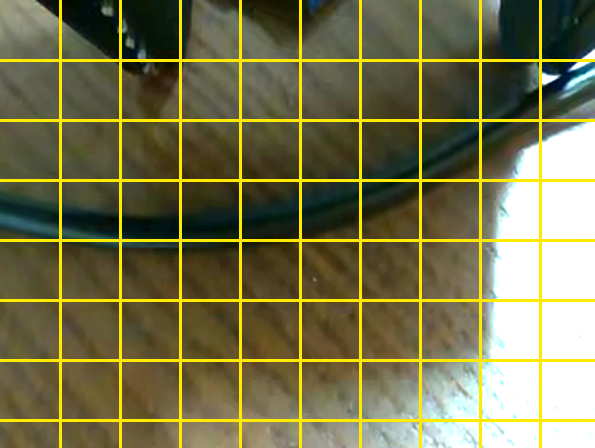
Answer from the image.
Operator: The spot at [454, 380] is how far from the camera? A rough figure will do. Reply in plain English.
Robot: Roughly 8 centimeters from the viewpoint.
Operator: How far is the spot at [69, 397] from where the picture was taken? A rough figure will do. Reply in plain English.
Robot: I'd say 8 centimeters.
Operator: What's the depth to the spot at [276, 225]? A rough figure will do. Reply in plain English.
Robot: 9 centimeters.
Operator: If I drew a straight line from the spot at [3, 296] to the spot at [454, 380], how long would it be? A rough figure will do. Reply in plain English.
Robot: Best guess: 6 centimeters.
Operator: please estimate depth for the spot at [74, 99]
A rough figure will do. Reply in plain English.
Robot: 10 centimeters from the camera.
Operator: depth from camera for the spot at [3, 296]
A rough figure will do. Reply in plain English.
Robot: Looks like 9 centimeters.
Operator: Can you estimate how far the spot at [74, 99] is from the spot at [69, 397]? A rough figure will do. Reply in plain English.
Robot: The distance is about 4 centimeters.
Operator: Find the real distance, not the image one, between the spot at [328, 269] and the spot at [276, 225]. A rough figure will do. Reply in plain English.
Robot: 1 centimeter or so.
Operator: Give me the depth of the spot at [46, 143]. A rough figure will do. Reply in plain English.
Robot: Estimated at 9 centimeters.
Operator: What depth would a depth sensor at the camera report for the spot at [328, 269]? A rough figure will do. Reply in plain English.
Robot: 9 centimeters or so.
